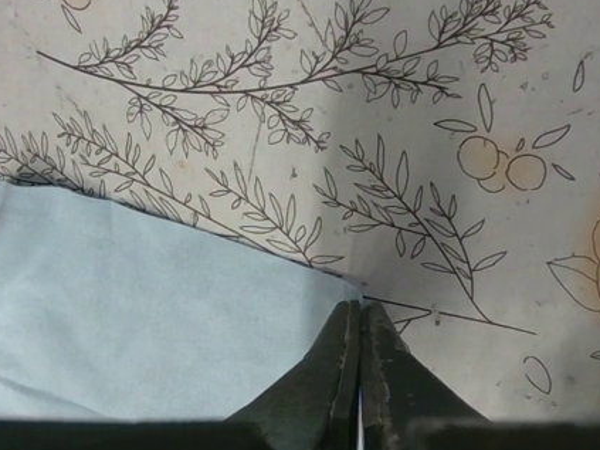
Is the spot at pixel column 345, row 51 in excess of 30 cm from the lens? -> Nope.
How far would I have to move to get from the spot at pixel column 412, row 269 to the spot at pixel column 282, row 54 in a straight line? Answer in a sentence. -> Measured in 3D, the distance from the spot at pixel column 412, row 269 to the spot at pixel column 282, row 54 is 5.7 cm.
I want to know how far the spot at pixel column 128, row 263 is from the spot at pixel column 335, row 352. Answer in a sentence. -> A string stretched from the spot at pixel column 128, row 263 to the spot at pixel column 335, row 352 would measure 8.7 cm.
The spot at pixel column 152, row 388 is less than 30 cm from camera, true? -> Yep.
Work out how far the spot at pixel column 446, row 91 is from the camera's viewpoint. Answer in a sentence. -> From the lens, the spot at pixel column 446, row 91 is about 12.7 cm away.
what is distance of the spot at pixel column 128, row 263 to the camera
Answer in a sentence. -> The spot at pixel column 128, row 263 sits 17.3 cm from the camera.
